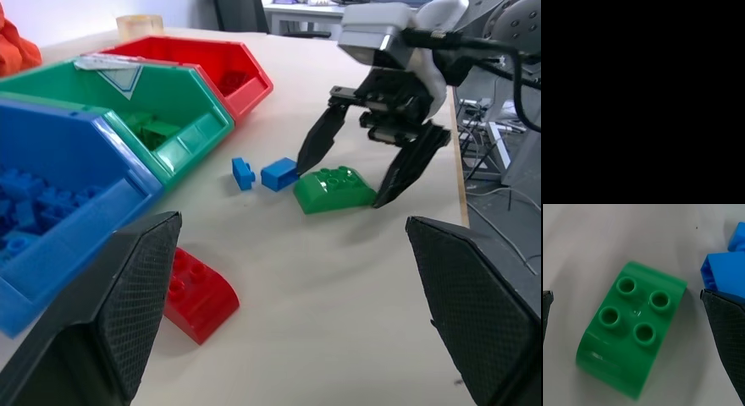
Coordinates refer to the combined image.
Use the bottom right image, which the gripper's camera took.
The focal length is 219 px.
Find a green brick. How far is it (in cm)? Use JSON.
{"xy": [631, 357], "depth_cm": 8.5}
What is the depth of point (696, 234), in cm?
13.1
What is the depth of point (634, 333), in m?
0.087
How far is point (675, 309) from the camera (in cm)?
9.4
